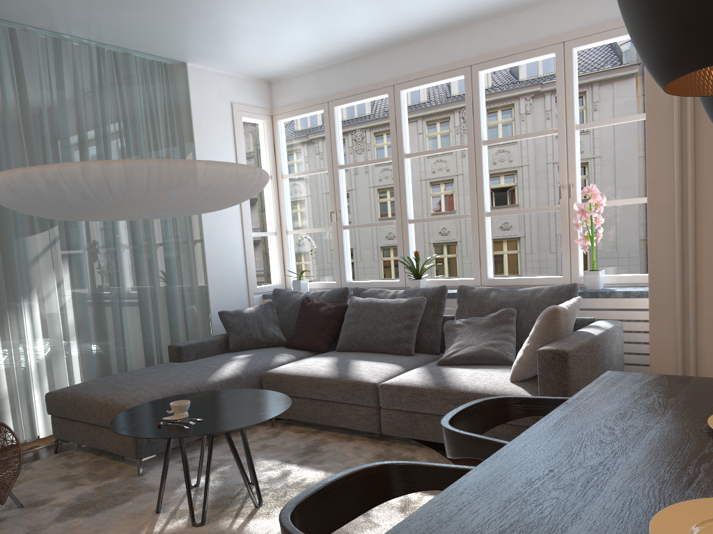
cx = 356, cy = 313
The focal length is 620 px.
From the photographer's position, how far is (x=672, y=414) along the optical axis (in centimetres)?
171

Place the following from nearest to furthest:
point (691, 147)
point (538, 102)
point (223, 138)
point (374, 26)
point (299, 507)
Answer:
1. point (299, 507)
2. point (691, 147)
3. point (374, 26)
4. point (223, 138)
5. point (538, 102)

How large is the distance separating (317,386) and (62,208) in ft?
5.75

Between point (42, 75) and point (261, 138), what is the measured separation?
129ft

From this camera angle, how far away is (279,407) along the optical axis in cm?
289

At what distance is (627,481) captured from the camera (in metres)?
1.29

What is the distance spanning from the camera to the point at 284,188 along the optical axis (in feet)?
80.8

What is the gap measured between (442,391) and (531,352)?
0.51 metres

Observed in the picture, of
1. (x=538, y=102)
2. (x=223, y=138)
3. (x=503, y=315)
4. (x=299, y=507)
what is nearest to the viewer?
(x=299, y=507)

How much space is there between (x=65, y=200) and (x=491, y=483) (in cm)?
238

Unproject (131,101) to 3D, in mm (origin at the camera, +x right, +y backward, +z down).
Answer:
(-1699, -4645, -1602)

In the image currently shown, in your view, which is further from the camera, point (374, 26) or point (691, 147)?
point (374, 26)

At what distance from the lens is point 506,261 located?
60311 mm

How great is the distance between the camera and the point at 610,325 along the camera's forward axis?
352cm

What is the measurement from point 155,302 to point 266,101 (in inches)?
88.3

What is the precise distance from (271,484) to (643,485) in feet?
7.33

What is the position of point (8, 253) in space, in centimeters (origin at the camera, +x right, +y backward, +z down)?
(-224, -396, -38)

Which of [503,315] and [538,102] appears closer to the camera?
[503,315]

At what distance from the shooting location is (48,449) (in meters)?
4.09

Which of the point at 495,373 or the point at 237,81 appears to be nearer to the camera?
the point at 495,373

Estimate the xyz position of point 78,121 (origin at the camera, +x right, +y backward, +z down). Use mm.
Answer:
(-1951, -4318, -1348)

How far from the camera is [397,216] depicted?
5125mm

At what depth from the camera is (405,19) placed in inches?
173
